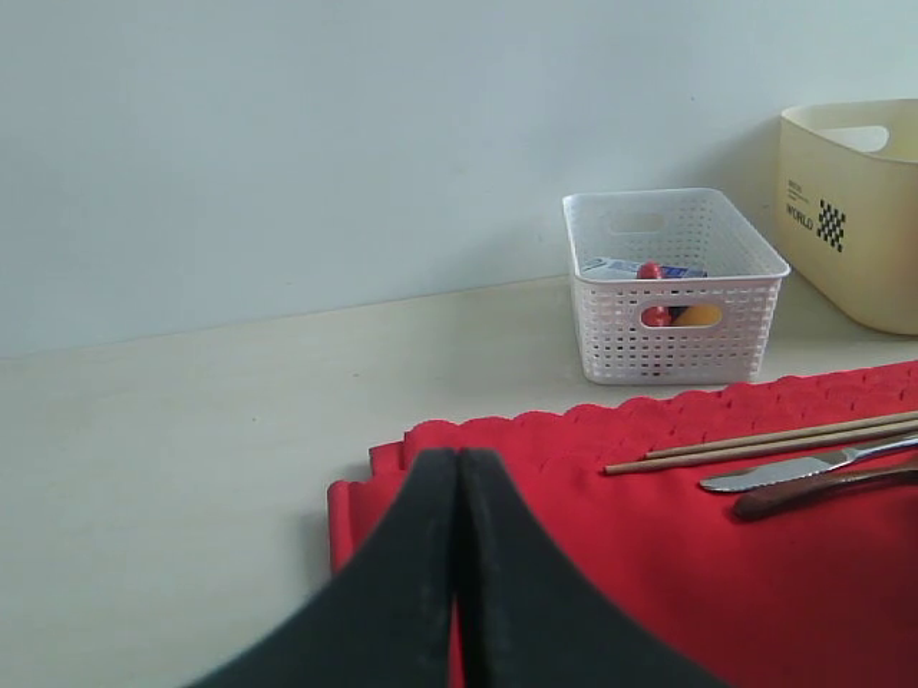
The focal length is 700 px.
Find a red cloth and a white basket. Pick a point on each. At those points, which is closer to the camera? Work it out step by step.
Red cloth: at (795, 598), depth: about 34.8 cm
White basket: at (690, 228), depth: about 72.0 cm
Depths: 34.8 < 72.0
Answer: red cloth
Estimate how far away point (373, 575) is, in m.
0.08
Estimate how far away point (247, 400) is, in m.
0.57
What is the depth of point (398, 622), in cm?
6.8
